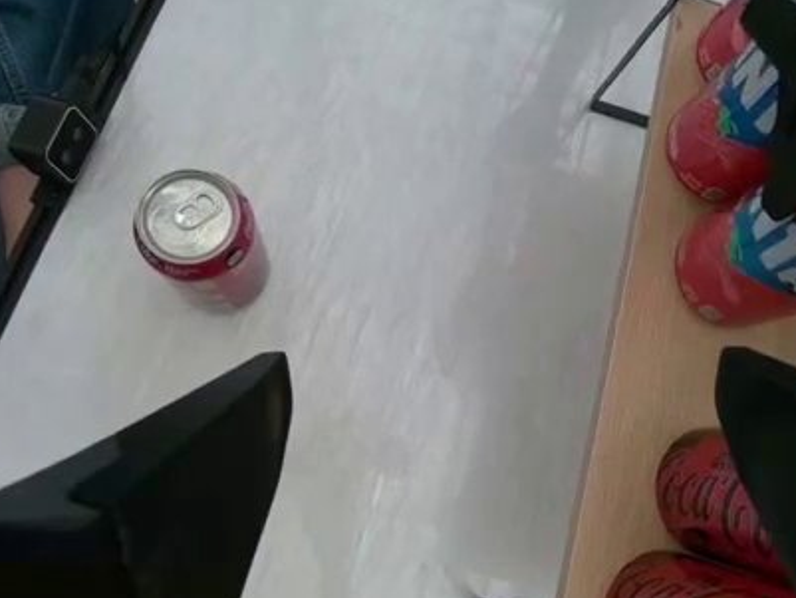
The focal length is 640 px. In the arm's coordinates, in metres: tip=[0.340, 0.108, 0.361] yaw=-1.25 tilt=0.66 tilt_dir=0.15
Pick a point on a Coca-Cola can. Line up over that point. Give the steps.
Coca-Cola can: at (201, 233)
Spot straight below the gripper: (387, 453)
Gap right in the picture ≈ -0.114 m
Gap up in the picture ≈ 0.114 m
Picture right, in the arm's axes = (cos(yaw), sin(yaw)) = (cos(-1.25), sin(-1.25)) = (0.315, -0.949)
Picture up, in the arm's axes = (-sin(yaw), cos(yaw)) = (0.949, 0.315)
Move = gap right × picture right + gap up × picture up = -0.114 × (0.315, -0.949) + 0.114 × (0.949, 0.315) = (0.072, 0.144) m
New position = tip + move = (0.340, 0.108) + (0.072, 0.144) = (0.412, 0.252) m
Length of the move = √(0.072² + 0.144²) = 0.161 m
Lined up before the move (within 0.02 m)? 0.161 ≥ 0.02, so no
